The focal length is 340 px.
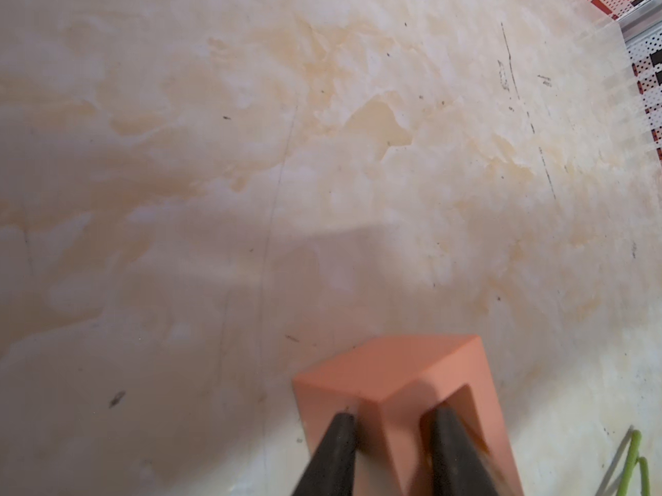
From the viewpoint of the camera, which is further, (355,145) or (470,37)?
(470,37)

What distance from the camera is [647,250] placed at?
0.33 metres

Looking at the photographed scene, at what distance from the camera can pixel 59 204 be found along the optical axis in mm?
114

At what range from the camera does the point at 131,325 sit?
116 millimetres

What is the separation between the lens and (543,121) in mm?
266

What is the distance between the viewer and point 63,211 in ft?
0.38

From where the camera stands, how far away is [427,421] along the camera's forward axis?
0.301 ft

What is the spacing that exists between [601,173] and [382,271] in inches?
11.86

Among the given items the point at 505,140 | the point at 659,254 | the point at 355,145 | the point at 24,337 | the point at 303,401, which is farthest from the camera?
the point at 659,254

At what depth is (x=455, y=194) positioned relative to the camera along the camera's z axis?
0.20 m

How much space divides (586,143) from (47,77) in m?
0.39

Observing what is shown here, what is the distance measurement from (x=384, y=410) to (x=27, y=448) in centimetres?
9.0

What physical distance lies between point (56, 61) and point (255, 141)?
0.06 m

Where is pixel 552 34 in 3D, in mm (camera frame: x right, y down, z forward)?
(225, -205, 310)

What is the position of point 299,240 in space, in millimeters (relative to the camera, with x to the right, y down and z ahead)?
(-11, -3, 145)

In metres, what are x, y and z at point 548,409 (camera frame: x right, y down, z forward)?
(0.137, 0.095, 0.199)

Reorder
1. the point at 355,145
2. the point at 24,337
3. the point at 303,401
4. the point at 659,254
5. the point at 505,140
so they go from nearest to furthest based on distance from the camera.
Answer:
the point at 24,337 → the point at 303,401 → the point at 355,145 → the point at 505,140 → the point at 659,254

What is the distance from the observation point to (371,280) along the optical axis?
0.16m

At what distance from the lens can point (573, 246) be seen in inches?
9.92

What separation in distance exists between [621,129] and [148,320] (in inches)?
19.68

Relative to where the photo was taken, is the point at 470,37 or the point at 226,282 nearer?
the point at 226,282

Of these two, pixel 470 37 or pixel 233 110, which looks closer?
pixel 233 110

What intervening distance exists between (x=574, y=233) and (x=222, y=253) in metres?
0.27
